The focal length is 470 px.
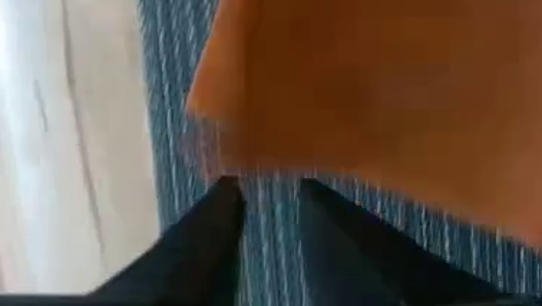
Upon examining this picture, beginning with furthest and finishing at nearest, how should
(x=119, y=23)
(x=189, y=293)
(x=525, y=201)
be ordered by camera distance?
(x=119, y=23), (x=525, y=201), (x=189, y=293)

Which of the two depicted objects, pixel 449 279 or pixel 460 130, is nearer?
pixel 449 279

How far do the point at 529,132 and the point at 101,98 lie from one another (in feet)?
0.519

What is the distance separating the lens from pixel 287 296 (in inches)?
7.18

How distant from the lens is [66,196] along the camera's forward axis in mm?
204

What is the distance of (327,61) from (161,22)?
0.067m

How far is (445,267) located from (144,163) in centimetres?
14.4

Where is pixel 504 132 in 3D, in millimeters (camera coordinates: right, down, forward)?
(73, -7, 154)

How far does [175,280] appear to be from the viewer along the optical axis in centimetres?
6.1

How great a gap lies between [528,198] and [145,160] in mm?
138

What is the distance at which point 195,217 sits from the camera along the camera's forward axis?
8.2 cm

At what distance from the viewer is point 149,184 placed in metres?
0.191

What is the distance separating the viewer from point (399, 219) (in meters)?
0.169

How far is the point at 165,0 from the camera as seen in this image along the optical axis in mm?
176

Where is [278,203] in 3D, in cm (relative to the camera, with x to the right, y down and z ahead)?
(0.2, 1.8, 17.7)

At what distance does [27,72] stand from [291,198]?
0.131 m

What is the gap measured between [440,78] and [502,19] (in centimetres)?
2.5

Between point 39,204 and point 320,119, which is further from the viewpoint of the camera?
point 39,204

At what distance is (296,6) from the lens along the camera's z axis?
0.161 m

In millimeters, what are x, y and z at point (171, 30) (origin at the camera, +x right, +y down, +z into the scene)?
(-39, -48, 177)

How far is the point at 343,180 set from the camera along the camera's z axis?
0.561ft

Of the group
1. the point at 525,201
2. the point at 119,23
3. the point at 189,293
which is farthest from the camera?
the point at 119,23
